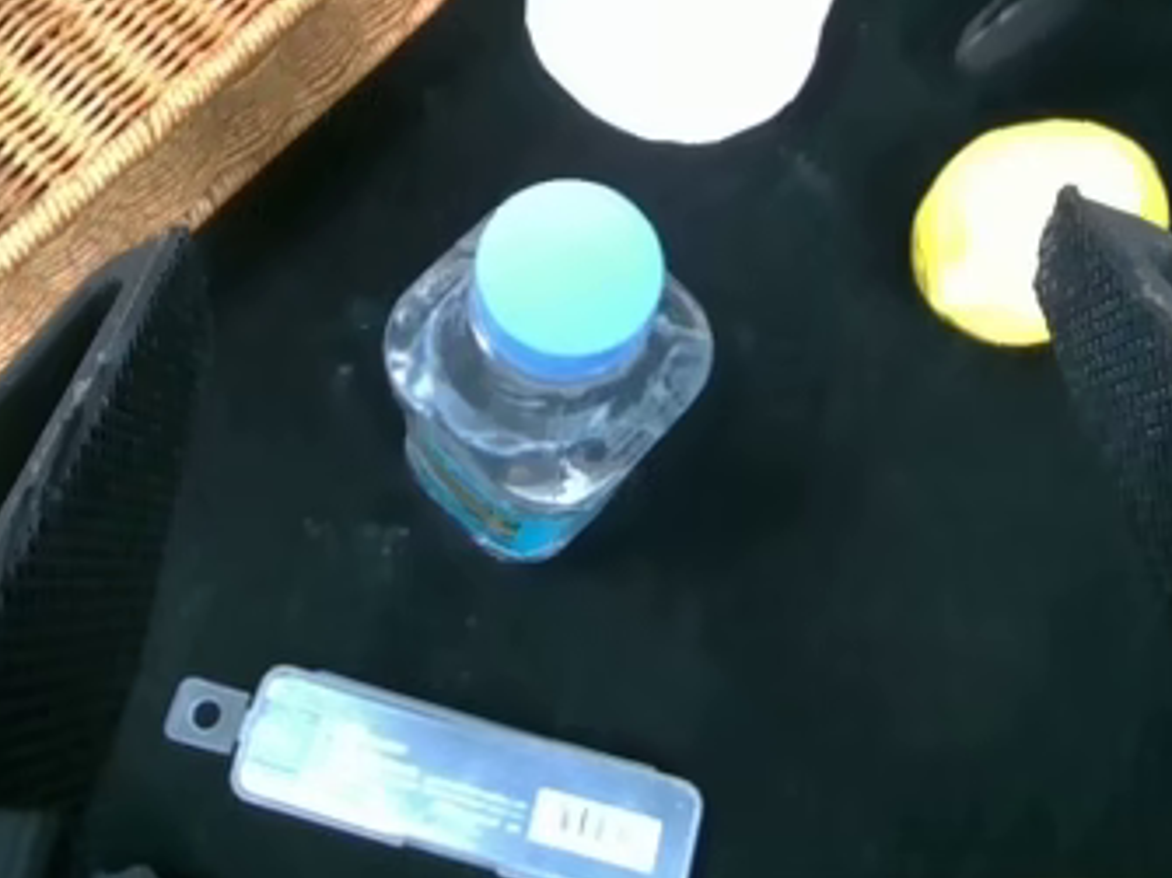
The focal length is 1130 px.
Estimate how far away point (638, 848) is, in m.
0.29
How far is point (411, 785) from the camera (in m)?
0.29
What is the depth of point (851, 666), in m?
0.33
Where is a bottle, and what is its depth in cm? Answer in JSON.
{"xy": [547, 348], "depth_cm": 18.3}
